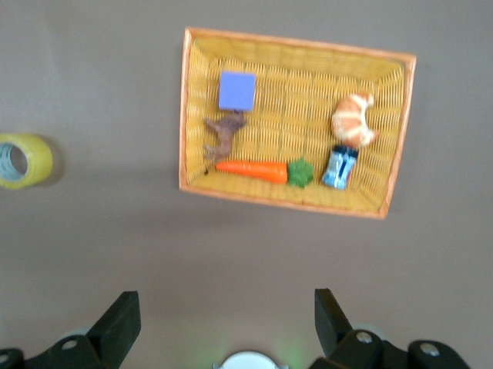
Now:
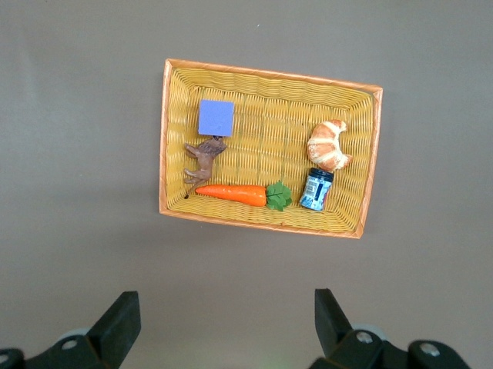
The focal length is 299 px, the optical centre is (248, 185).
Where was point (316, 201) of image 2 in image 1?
[339, 178]
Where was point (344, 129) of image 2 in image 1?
[372, 103]
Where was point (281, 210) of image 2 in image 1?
[302, 187]
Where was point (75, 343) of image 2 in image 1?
on the gripper
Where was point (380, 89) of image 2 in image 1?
[413, 58]
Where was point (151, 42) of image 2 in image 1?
[170, 11]
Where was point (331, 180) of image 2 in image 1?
[356, 157]
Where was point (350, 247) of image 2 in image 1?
[373, 226]
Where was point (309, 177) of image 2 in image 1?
[332, 154]
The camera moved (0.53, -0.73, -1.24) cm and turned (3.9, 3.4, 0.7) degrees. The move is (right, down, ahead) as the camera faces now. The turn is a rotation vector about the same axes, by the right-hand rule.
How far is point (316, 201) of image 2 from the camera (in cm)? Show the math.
In image 1: (339, 178)
Lens distortion: small
Corrected for the turn = (339, 178) rotated by (-3.9, -3.4, -0.7) degrees = (320, 197)
Parallax in x = 320 - 316 = 4 px, too small to triangulate
Depth ≈ 57.5 cm
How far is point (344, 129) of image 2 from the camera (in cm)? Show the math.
In image 1: (372, 103)
Lens distortion: small
Corrected for the turn = (372, 103) rotated by (-3.9, -3.4, -0.7) degrees = (349, 125)
Parallax in x = 349 - 344 = 5 px, too small to triangulate
Depth ≈ 56.6 cm
